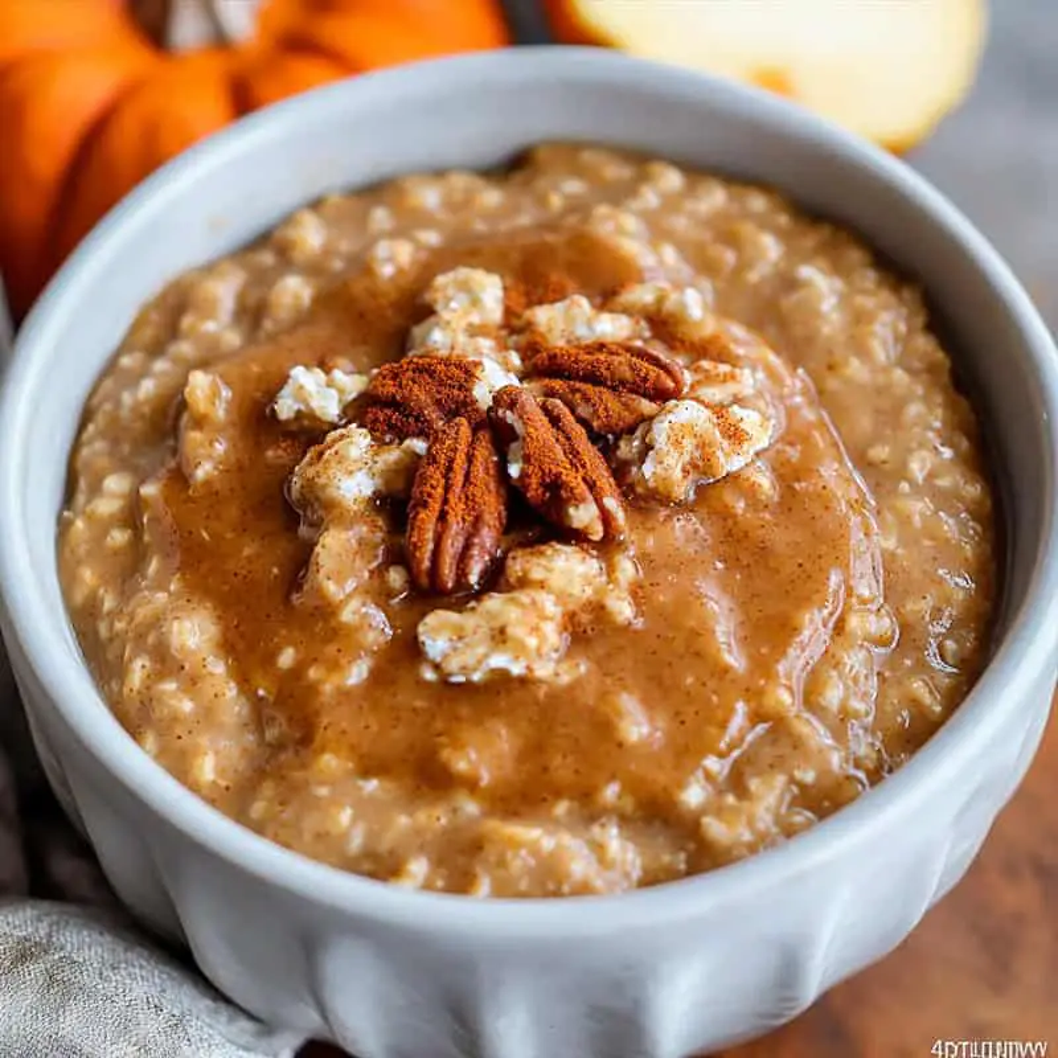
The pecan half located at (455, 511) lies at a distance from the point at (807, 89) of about 13.9 cm.
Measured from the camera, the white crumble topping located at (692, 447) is 33.1 cm away.
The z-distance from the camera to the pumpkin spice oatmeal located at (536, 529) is 33.1 cm.
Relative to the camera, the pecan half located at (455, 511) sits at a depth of 32.5 cm.
